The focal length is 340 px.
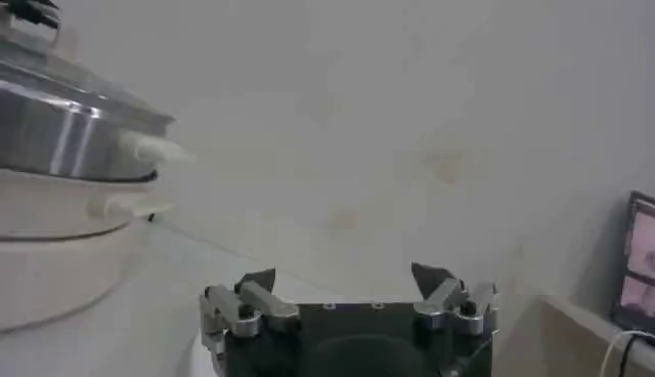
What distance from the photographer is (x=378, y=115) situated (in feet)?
2.196

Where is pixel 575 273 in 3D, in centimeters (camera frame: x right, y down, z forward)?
(53.3, 17.2, 71.5)

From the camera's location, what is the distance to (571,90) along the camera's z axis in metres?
0.666

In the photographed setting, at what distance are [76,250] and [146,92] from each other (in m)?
0.433

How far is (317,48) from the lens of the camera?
65.2 centimetres

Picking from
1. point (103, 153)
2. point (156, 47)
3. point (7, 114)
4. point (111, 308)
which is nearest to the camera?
point (7, 114)

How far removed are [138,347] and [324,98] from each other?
1.676ft

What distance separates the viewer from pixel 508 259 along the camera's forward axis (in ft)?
2.331

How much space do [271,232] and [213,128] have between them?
0.788 feet

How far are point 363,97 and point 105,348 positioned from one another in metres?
0.562

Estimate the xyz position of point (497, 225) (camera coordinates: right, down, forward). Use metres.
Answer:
(0.355, 0.068, 0.701)

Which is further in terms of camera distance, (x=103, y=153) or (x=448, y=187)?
(x=448, y=187)

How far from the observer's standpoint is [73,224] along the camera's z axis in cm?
31.5

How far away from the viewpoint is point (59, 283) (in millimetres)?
327

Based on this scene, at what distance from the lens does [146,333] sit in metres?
0.359

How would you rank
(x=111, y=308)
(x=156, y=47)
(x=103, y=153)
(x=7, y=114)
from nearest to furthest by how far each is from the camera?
(x=7, y=114) < (x=103, y=153) < (x=111, y=308) < (x=156, y=47)

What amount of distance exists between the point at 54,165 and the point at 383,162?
0.530 metres

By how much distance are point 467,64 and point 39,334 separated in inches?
29.62

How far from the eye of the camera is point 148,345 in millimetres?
341

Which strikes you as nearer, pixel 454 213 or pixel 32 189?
pixel 32 189

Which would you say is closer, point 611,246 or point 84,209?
point 84,209

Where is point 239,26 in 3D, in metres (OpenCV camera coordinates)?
(-0.176, -0.326, 0.647)

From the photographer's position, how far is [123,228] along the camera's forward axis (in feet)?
1.295
